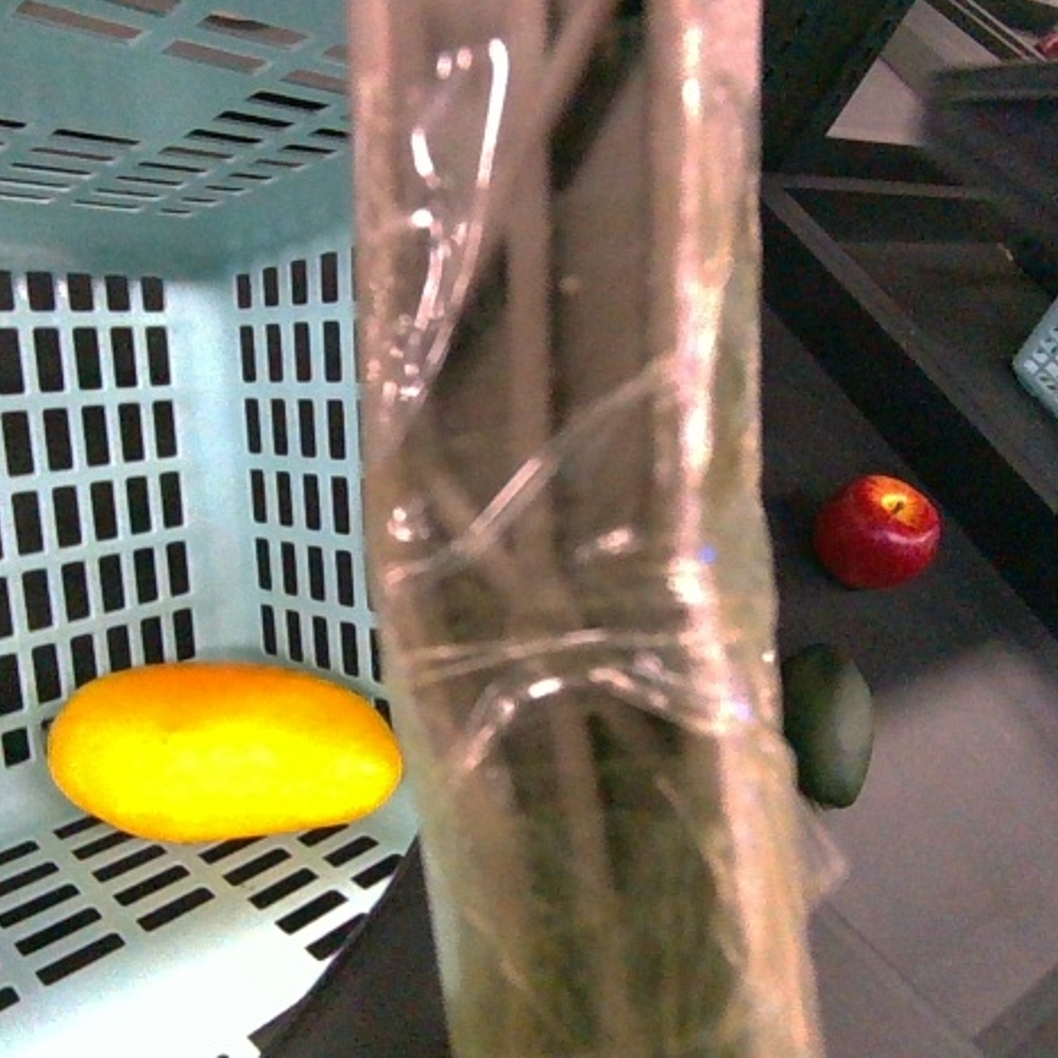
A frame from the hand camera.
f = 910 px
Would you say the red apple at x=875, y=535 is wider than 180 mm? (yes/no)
No
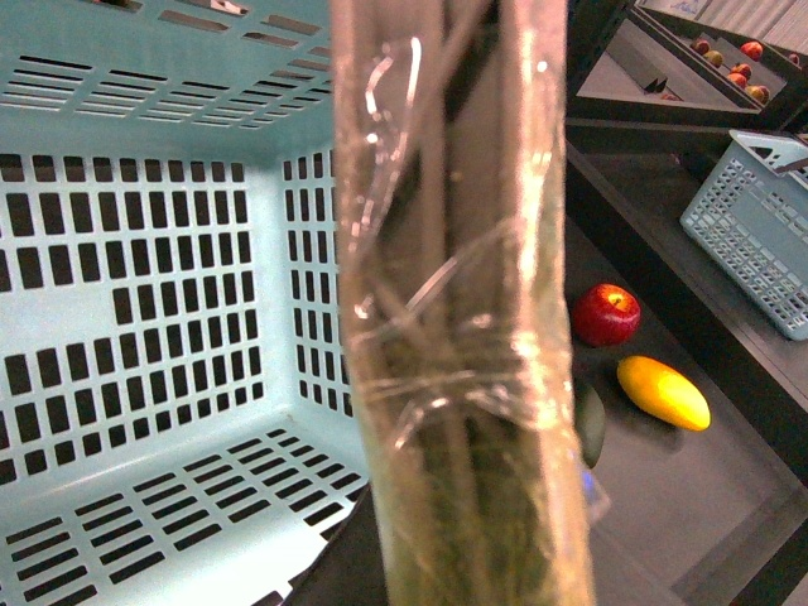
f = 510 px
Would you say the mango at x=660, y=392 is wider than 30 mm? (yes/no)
Yes
